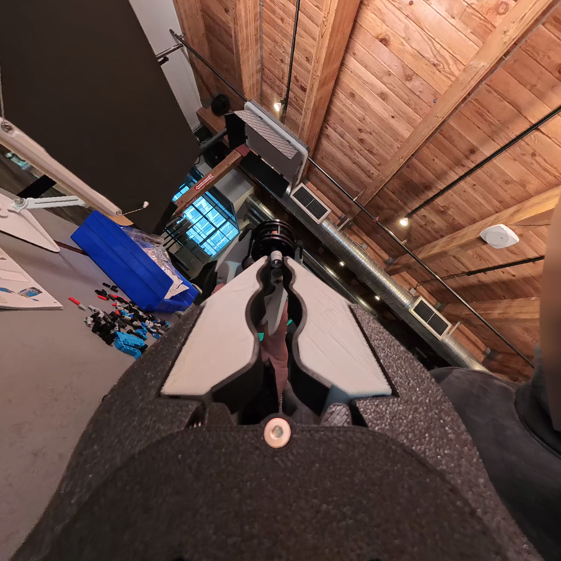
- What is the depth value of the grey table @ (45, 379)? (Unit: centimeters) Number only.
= 22.8
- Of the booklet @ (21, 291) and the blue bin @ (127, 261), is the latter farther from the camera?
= Yes
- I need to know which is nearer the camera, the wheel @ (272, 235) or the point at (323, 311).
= point at (323, 311)
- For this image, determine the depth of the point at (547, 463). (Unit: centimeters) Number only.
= 22.7
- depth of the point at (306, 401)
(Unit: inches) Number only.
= 3.0
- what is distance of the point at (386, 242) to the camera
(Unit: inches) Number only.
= 170.9
